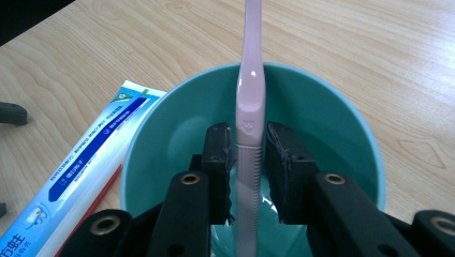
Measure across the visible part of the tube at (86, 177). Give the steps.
Real size ≈ 3.8 cm
Opposite edges: (65, 160), (105, 192)
Size in pixels = sqrt((105 - 65)^2 + (192 - 160)^2) = 51 px
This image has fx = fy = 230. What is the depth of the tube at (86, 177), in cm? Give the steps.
Depth = focal length * real size / size in pixels = 230 * 3.8 / 51 = 17.1 cm
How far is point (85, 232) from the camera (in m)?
0.054
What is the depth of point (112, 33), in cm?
29.4
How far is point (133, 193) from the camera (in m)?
0.080
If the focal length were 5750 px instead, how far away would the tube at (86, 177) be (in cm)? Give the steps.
Depth = focal length * real size / size in pixels = 5750 * 3.8 / 51 = 428.4 cm
